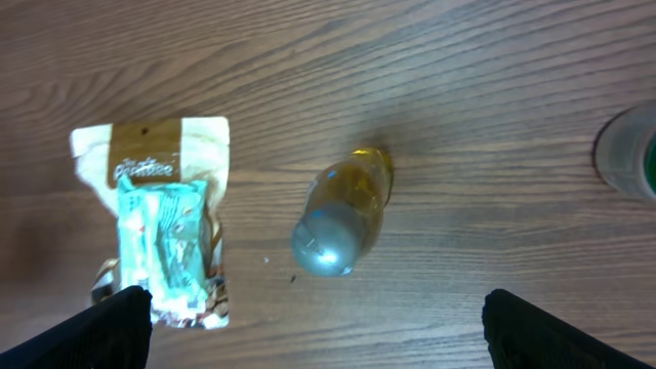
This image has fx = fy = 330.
the bottle near column 625, row 150 sideways correction: Right: 193 millimeters.
the packet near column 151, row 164 fingertip range: 268 millimeters.
